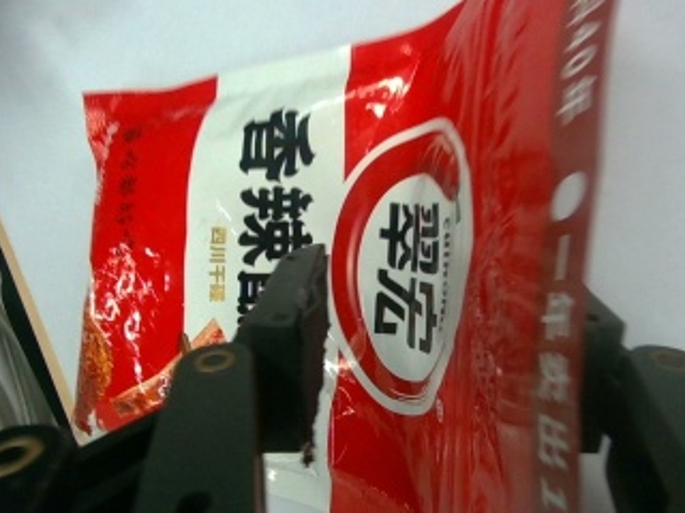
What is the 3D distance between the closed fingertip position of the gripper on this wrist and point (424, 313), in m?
0.021

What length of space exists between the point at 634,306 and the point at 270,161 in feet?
0.396

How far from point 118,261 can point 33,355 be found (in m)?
0.231

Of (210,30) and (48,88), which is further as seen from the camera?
(48,88)

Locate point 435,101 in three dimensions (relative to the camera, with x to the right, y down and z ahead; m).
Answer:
(0.028, -0.047, 0.139)

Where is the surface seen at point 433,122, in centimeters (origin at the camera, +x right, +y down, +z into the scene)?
(2.7, -4.0, 13.8)

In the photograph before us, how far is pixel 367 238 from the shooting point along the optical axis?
5.73 inches

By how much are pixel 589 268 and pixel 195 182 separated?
0.133 meters

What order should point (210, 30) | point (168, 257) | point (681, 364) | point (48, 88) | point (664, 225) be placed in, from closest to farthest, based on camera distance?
point (681, 364) → point (664, 225) → point (168, 257) → point (210, 30) → point (48, 88)

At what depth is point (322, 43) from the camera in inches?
6.85

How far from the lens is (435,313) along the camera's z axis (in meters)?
0.127

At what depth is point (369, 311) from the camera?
14.2 centimetres

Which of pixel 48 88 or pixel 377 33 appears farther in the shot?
pixel 48 88

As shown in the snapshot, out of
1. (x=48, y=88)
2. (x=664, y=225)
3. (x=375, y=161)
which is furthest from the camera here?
(x=48, y=88)

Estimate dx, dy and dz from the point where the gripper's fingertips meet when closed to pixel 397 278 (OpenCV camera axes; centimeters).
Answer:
(0.0, 0.0, 2.6)

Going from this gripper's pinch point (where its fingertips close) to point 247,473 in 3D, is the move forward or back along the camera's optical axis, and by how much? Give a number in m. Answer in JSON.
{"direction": "back", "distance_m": 0.059}

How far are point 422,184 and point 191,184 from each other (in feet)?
0.282

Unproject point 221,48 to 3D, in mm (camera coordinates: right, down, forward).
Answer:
(-50, -88, 199)

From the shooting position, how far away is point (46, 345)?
0.758ft

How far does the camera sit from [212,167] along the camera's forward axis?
0.169 metres

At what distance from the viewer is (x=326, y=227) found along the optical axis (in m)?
0.155

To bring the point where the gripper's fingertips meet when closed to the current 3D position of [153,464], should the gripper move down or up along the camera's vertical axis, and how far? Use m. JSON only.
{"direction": "down", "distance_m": 0.017}

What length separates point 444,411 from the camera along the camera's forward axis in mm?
119

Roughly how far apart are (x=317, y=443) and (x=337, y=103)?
111 mm

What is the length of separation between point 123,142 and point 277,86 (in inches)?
2.93

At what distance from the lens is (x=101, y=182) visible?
0.199 m
